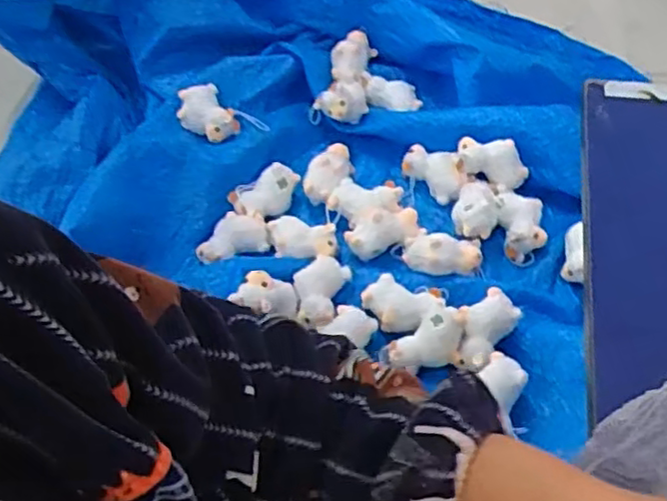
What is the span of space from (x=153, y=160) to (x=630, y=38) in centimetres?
122.6

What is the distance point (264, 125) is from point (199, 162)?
0.440 ft

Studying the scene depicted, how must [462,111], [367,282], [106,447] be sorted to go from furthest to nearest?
[462,111]
[367,282]
[106,447]

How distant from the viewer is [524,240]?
1051 millimetres

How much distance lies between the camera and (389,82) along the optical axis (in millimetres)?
1239

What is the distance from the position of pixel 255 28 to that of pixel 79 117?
34.3 centimetres

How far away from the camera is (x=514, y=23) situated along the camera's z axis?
1243 mm

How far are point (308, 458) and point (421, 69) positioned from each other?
102.1cm

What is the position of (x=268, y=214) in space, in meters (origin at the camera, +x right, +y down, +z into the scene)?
(-0.108, -0.059, 1.124)

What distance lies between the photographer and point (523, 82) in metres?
1.187

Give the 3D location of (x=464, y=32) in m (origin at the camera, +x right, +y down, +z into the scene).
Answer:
(0.234, -0.387, 1.201)

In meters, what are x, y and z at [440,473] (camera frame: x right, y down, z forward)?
(0.050, 0.104, 0.311)

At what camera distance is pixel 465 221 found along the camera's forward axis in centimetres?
105.6

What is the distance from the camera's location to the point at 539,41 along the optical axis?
1.234 meters

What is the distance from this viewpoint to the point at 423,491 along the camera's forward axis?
0.315 metres

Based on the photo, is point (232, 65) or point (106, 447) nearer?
point (106, 447)

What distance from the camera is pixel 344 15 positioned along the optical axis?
1.242 m

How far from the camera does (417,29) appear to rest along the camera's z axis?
1224mm

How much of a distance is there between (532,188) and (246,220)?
49.0cm

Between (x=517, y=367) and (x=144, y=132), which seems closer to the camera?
(x=517, y=367)

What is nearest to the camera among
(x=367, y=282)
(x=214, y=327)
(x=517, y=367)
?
(x=214, y=327)

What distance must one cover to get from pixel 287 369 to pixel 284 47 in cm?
94.9

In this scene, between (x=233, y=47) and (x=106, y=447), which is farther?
(x=233, y=47)
